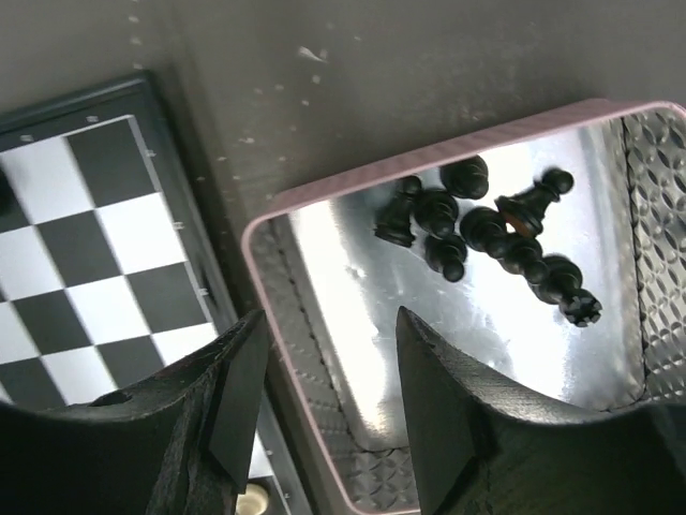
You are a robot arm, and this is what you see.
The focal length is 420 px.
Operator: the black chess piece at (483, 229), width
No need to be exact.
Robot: 1 inch
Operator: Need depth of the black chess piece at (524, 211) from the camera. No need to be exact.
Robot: 7 inches
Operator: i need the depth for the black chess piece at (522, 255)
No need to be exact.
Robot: 8 inches
